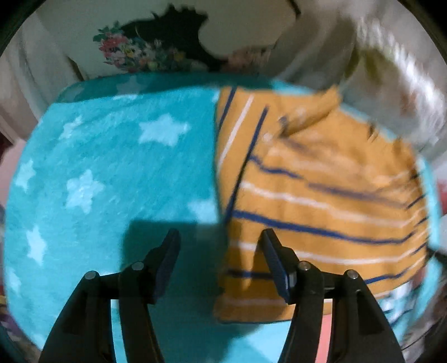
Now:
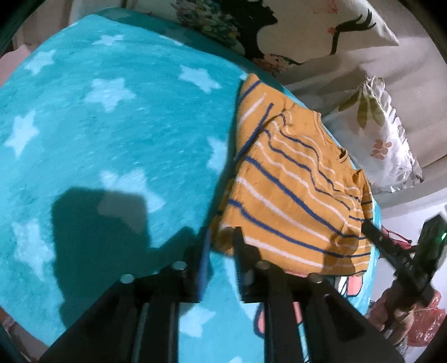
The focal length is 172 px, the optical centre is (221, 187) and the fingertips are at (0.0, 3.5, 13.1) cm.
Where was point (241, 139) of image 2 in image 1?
[226, 187]
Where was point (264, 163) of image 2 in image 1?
[259, 209]
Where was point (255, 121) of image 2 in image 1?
[241, 149]
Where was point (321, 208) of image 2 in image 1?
[359, 227]
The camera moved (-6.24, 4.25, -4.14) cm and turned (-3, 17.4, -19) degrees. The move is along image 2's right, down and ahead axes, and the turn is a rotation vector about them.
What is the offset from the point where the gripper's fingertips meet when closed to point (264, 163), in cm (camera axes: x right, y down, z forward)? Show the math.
In image 1: (259, 209)
Lens distortion: small
Corrected for the turn = (259, 209) rotated by (3, -17.4, 19) degrees = (199, 202)
Disparity in x = 199 - 264 = -65 px
Pixels from centre = 199 - 221 = -22 px
Depth = (focal length · move right - pixels from centre · move ahead) / disparity = (172 · (-6.24) - (-22) · (-4.14)) / (-65) = (-1073.28 - 91.08) / (-65) = -1164.36 / (-65) = 17.9 cm
Right of the camera = (x - centre x) · depth / focal length = (264 - 221) · 17.9 / 172 = 4.5 cm
Down from the camera = (y - centre y) · depth / focal length = (163 - 187) · 17.9 / 172 = -2.5 cm
From the fingertips = (right, down, depth) - fingertips = (4.5, -2.5, 17.9) - (0.0, 3.5, 13.1) = (4.5, -6.0, 4.8) cm
Between the fingers? no
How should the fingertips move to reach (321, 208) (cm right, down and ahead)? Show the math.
In image 1: (359, 227)
Lens distortion: too large to triangulate
Depth ≈ 19.2 cm
Right of the camera ≈ 12.7 cm
Down from the camera ≈ 2.8 cm
From the fingertips = (right, down, depth) - fingertips = (12.7, 2.8, 19.2) - (0.0, 3.5, 13.1) = (12.7, -0.7, 6.1) cm
Between the fingers? no
